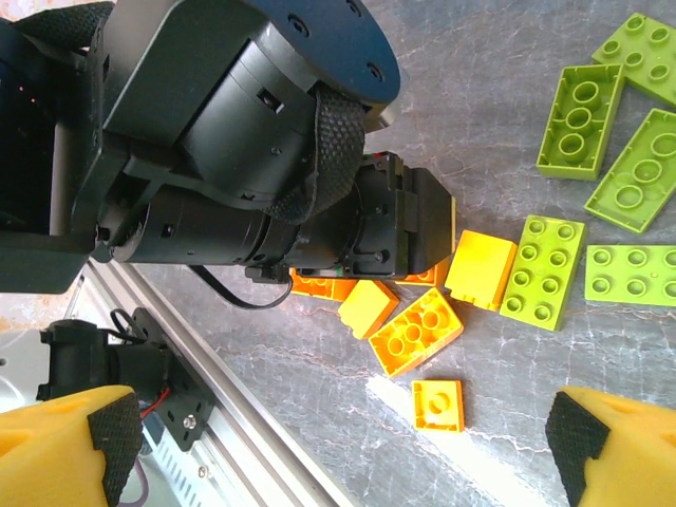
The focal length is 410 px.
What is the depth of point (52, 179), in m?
0.121
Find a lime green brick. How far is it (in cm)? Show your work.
Location: (625, 274)
Edges: (630, 246), (630, 302)
Apparent span = 302 - 246 = 56 px
Physical span: about 3.0 cm
Depth = focal length * physical span / apparent span = 410 * 3.0 / 56 = 22.0 cm
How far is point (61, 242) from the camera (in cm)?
11.8
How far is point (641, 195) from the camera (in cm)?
22.2
